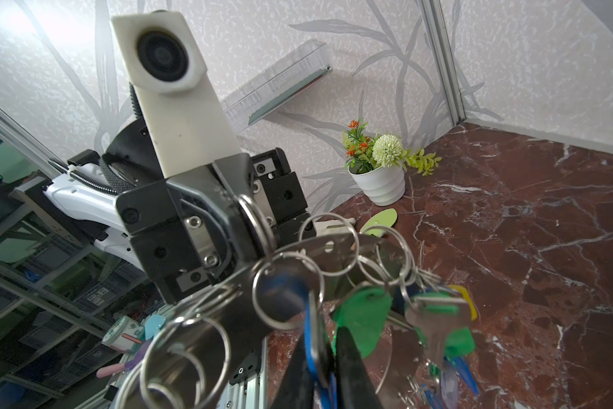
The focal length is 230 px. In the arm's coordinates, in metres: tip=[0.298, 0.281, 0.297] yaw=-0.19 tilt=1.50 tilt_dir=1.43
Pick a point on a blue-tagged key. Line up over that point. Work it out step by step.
Blue-tagged key: at (312, 339)
Spot straight below the gripper: (319, 337)
Error right in the image ~ 0.009 m, after correcting for the viewing angle (in raw pixels, the point is left of the landing spot)
Error up in the image ~ -0.014 m
Image right, in the arm's axes = (cos(yaw), sin(yaw)) = (cos(-0.19), sin(-0.19)) = (0.982, -0.189)
Image up, in the arm's axes = (-sin(yaw), cos(yaw)) = (0.189, 0.982)
Move = error right * image right + error up * image up = 0.009 * (0.982, -0.189) + (-0.014) * (0.189, 0.982) = (0.006, -0.015) m
New position = tip + move = (0.298, 0.281) + (0.006, -0.015) = (0.304, 0.266) m
Length of the move = sqrt(0.006**2 + (-0.015)**2) = 0.016 m
Lined up to begin with (within 0.02 m)? 0.016 < 0.02, so yes
